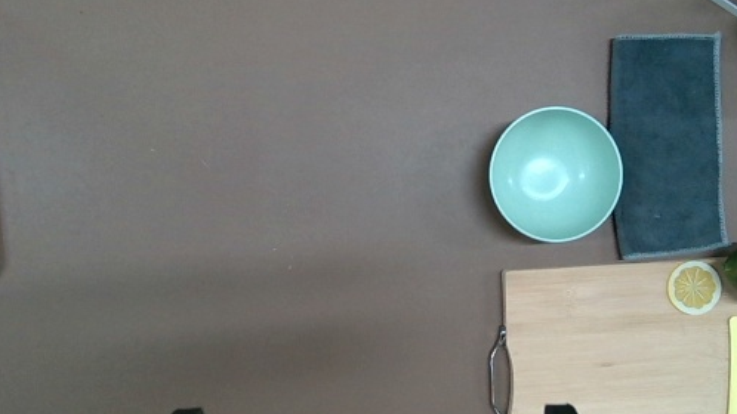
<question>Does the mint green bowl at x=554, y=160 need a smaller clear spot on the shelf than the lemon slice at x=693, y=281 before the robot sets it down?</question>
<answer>No</answer>
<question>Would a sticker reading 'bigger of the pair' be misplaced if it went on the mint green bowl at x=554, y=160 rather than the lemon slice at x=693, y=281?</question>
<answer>No</answer>
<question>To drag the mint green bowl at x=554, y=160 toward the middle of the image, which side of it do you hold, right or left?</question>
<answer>Left</answer>
